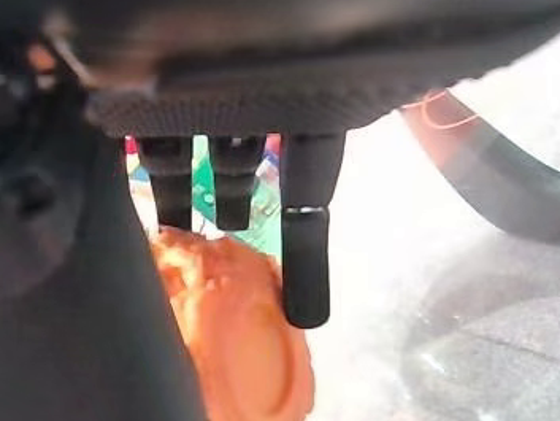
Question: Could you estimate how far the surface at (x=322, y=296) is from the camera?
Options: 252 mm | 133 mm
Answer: 133 mm

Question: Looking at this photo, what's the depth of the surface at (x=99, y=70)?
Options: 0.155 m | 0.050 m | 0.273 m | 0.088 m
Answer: 0.050 m

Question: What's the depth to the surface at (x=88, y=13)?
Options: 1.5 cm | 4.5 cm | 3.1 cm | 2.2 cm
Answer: 4.5 cm

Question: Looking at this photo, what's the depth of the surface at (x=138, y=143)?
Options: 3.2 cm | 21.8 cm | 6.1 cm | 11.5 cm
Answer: 11.5 cm

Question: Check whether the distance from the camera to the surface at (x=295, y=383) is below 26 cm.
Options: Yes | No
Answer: Yes

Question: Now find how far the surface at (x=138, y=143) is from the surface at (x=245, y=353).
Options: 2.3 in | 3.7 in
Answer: 2.3 in

